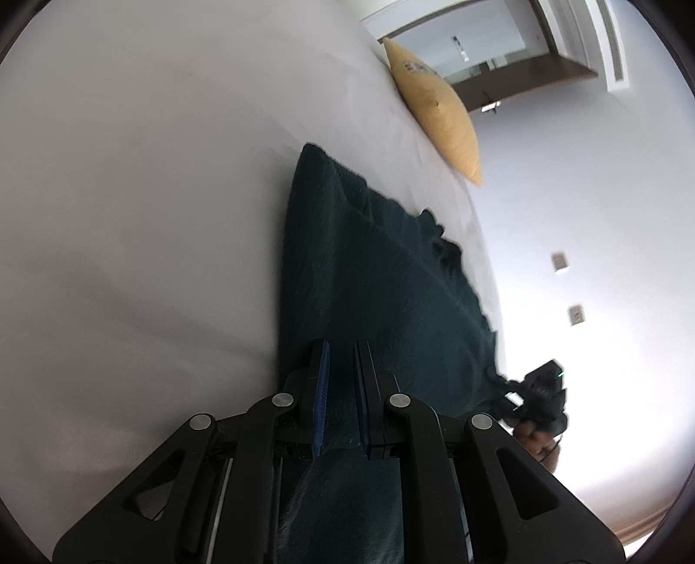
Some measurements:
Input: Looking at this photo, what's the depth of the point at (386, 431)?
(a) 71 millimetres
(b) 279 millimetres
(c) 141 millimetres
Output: (a)
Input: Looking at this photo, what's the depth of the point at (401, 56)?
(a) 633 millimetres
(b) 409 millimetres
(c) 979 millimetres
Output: (a)
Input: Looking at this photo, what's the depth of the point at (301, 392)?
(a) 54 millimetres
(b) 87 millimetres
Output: (b)
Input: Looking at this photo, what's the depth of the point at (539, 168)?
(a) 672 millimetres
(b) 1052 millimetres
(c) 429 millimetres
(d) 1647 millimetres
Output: (d)
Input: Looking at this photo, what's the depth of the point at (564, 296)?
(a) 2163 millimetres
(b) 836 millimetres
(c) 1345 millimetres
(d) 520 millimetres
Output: (c)
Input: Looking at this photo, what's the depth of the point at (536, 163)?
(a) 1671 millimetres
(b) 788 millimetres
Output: (a)
